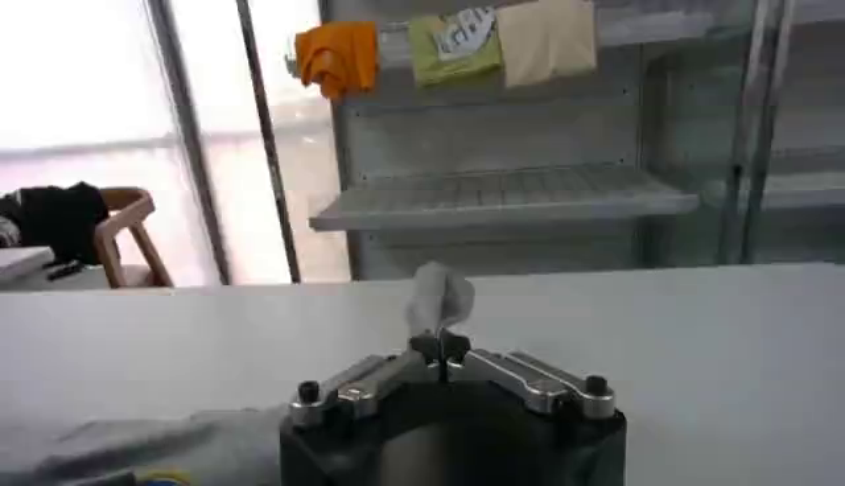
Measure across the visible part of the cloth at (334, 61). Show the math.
Actual span ≈ 18.0 cm
Edges: (297, 61), (376, 61)
Span in the image = 376 − 297 = 79 px
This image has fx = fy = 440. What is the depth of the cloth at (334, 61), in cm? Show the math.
Depth = focal length × actual span ÷ span in the image = 440 × 18.0 ÷ 79 = 100.3 cm
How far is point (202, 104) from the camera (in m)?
1.65
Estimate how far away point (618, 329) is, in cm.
37.8
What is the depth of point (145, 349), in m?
0.42
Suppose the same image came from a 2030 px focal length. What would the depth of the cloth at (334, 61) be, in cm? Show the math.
Depth = focal length × actual span ÷ span in the image = 2030 × 18.0 ÷ 79 = 462.5 cm
